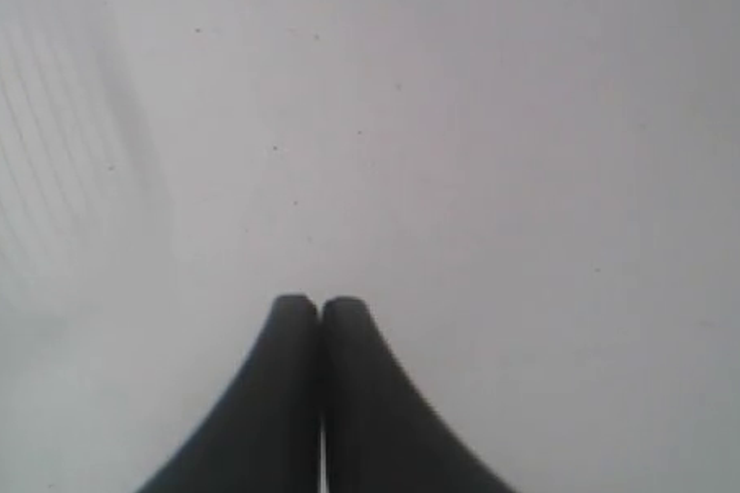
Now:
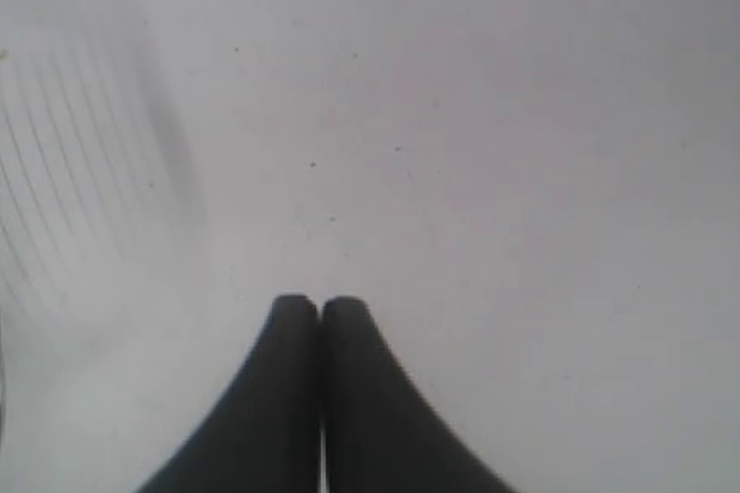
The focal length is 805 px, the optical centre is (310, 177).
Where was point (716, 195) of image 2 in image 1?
[672, 179]
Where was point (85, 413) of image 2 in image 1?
[45, 400]
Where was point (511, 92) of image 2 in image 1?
[472, 76]
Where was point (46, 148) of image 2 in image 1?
[3, 131]
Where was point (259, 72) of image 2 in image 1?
[220, 55]
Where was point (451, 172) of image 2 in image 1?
[413, 156]
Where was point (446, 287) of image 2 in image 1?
[408, 271]
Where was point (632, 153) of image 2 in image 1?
[591, 137]
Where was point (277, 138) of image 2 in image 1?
[239, 121]
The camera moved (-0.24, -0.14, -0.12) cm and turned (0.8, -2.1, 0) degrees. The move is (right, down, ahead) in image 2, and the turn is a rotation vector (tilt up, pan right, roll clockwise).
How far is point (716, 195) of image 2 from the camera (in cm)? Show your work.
In image 1: (672, 179)
Lens distortion: small
With the camera's turn undone = (672, 179) rotated by (-0.8, 2.1, 0) degrees = (708, 190)
Shift in x = 708 - 716 = -8 px, too small to triangulate
Depth ≈ 23.7 cm
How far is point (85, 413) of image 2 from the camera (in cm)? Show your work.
In image 1: (45, 400)
Lens distortion: small
With the camera's turn undone = (45, 400) rotated by (-0.8, 2.1, 0) degrees = (76, 410)
Shift in x = 76 - 85 = -9 px, too small to triangulate
Depth ≈ 28.8 cm
